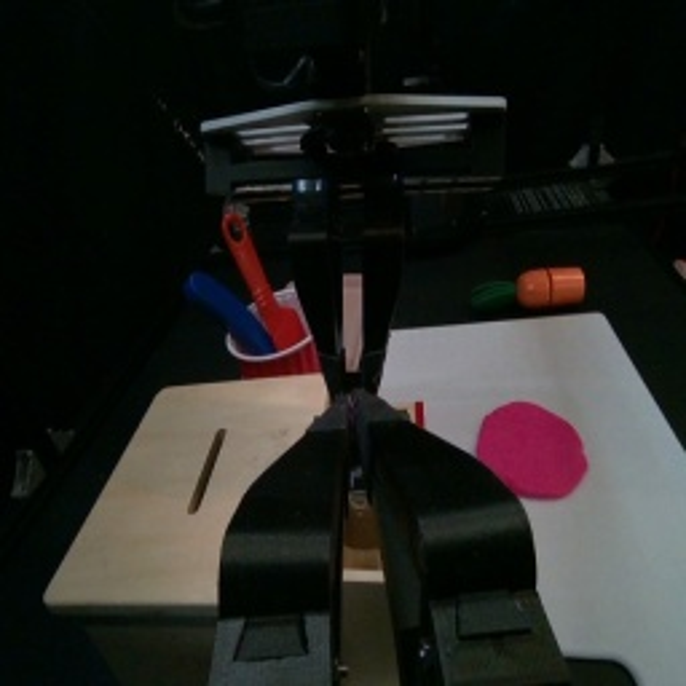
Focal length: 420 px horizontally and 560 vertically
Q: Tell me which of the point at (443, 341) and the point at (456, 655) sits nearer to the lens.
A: point at (456, 655)
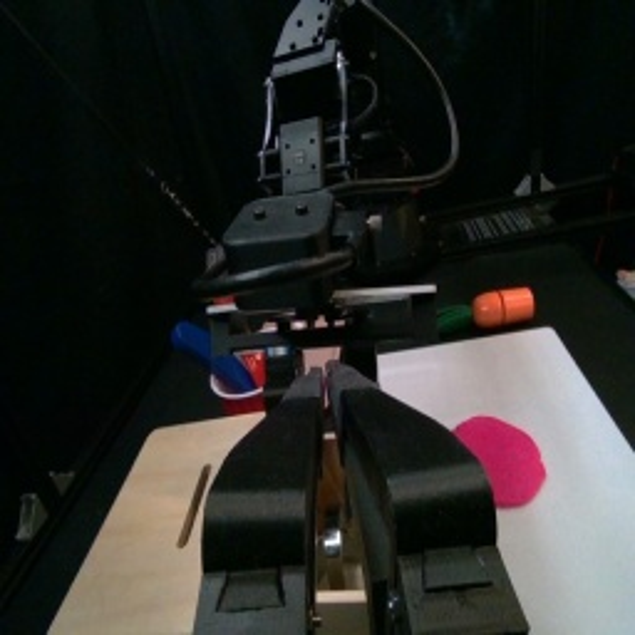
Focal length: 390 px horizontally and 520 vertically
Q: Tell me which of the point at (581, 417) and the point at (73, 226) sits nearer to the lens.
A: point at (581, 417)
